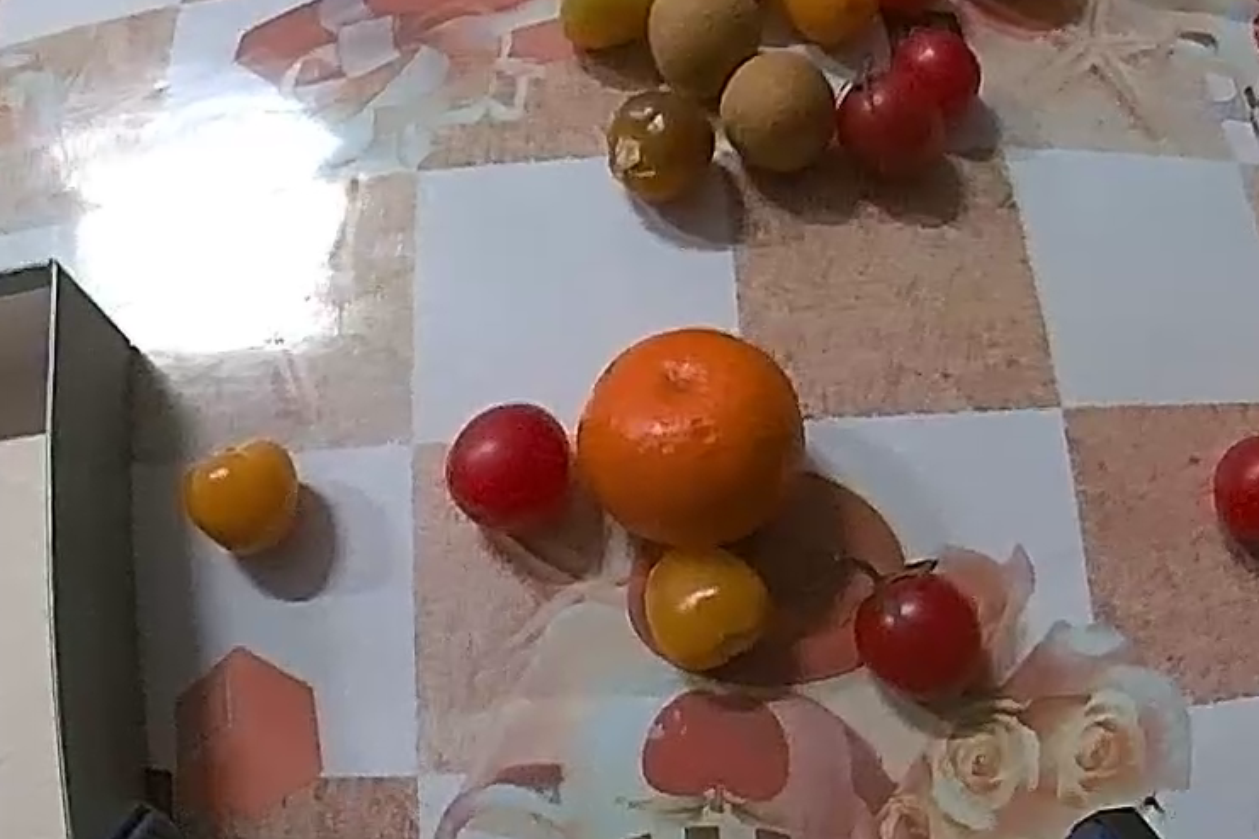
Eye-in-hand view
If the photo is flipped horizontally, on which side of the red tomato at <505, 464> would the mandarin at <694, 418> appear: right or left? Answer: left
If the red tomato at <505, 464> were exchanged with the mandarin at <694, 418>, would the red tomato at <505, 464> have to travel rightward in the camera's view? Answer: yes
